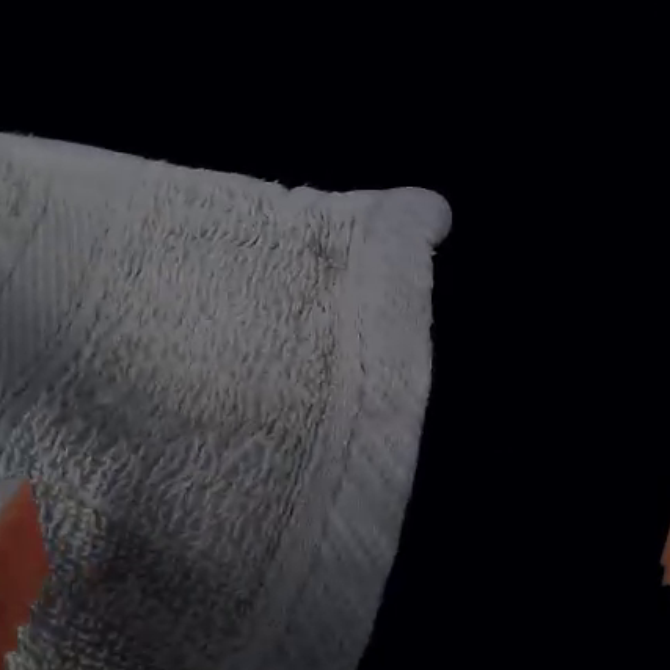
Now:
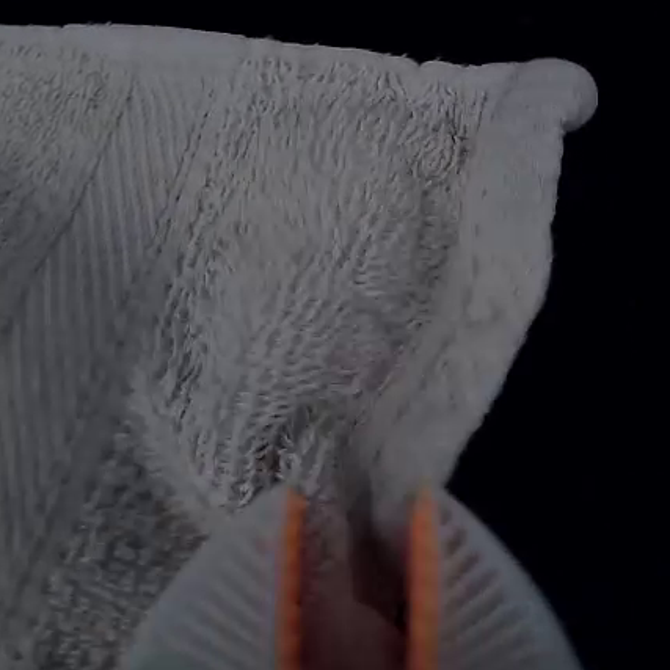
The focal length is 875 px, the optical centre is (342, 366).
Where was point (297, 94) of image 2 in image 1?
[183, 218]
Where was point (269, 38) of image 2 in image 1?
[163, 161]
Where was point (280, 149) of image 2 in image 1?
[166, 261]
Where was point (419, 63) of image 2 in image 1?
[289, 189]
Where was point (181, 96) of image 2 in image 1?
[86, 207]
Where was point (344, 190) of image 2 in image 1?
[218, 300]
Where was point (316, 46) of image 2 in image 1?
[201, 170]
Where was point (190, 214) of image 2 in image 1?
[88, 320]
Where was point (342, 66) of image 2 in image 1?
[222, 191]
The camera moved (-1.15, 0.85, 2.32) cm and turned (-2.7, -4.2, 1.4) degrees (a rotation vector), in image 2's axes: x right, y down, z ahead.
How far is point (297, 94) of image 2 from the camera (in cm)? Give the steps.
Match in image 1: (183, 218)
Lens distortion: too large to triangulate
Depth ≈ 13.7 cm
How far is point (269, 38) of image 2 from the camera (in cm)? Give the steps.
Match in image 1: (163, 161)
Lens distortion: too large to triangulate
Depth ≈ 14.3 cm
